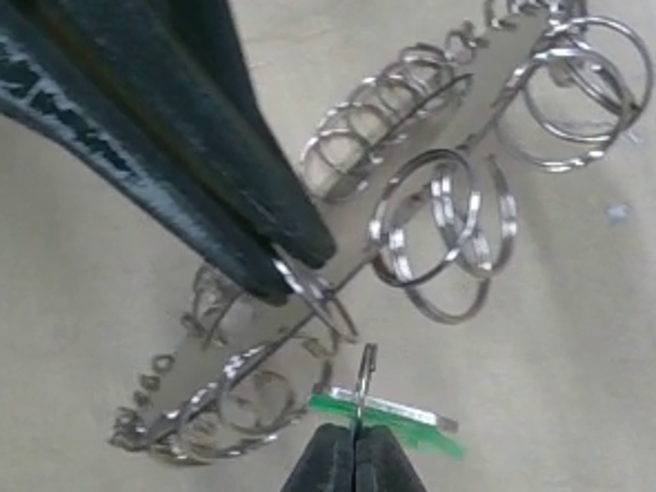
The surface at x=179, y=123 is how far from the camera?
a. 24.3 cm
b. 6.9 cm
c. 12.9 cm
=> c
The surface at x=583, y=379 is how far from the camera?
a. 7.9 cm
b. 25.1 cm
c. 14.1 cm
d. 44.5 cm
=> b
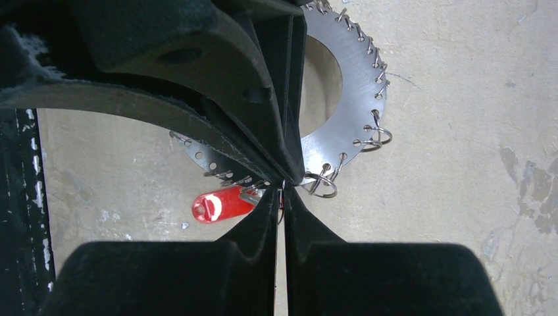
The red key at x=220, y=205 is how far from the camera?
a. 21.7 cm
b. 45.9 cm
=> a
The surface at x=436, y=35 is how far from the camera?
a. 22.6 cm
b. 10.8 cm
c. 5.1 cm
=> a
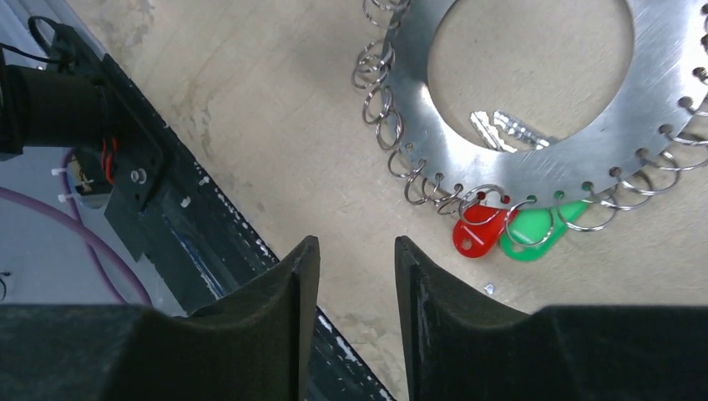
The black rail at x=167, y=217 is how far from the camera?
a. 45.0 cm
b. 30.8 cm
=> b
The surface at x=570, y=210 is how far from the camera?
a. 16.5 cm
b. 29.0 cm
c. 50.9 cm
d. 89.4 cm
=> a
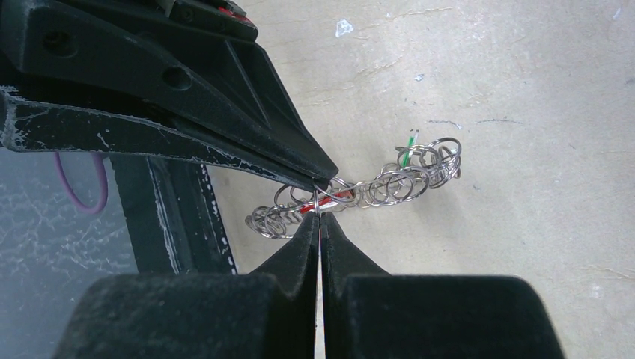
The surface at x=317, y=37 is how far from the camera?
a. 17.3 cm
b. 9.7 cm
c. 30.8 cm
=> c
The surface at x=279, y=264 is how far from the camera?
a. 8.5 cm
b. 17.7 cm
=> a
